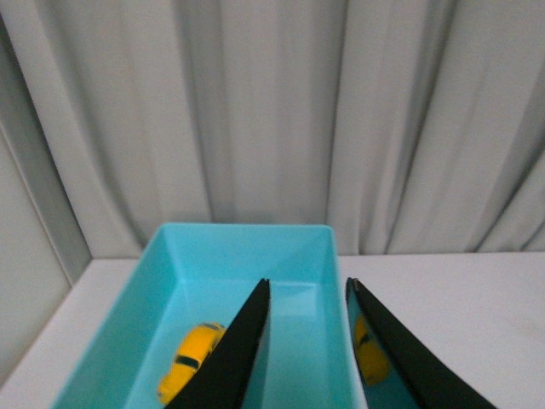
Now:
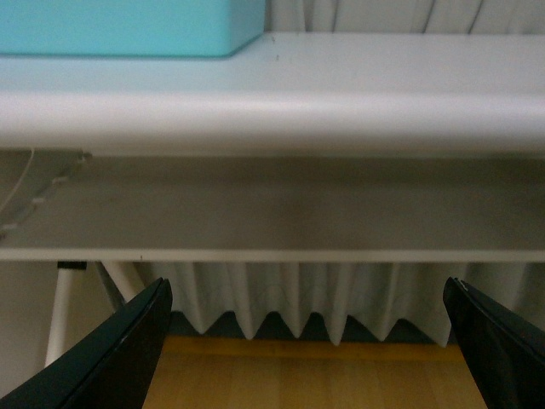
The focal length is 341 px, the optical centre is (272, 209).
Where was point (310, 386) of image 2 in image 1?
out of view
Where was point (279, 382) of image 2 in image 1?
out of view
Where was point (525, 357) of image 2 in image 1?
on the gripper
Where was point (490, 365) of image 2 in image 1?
on the gripper
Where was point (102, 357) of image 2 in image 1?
on the gripper
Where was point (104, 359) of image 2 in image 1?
on the gripper
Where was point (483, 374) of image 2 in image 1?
on the gripper
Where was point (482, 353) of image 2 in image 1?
on the gripper
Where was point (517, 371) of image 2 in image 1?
on the gripper
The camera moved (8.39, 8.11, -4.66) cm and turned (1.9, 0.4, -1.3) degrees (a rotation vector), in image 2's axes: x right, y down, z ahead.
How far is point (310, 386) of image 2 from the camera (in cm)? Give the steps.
In image 1: out of view, so can't triangulate
Estimated depth ≈ 78.9 cm
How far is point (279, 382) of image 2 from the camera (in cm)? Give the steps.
In image 1: out of view, so can't triangulate
Estimated depth ≈ 79.9 cm
